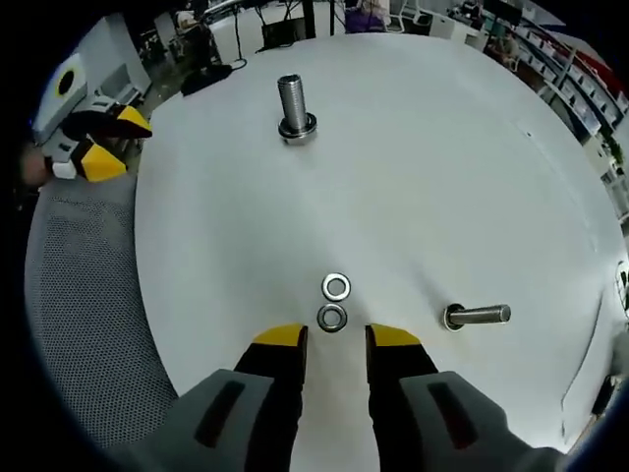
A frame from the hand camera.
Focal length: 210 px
Tell me which of point (435, 87) and point (377, 208) sits nearer to the lens. Tell me briefly.
=> Point (377, 208), it seems.
Say the depth of point (251, 164). Roughly is fine. Answer in a sentence.
=> It's about 7 inches away.
Let me know the depth of point (283, 252). Roughly is fine. Answer in a sentence.
=> I'd estimate 6 inches.
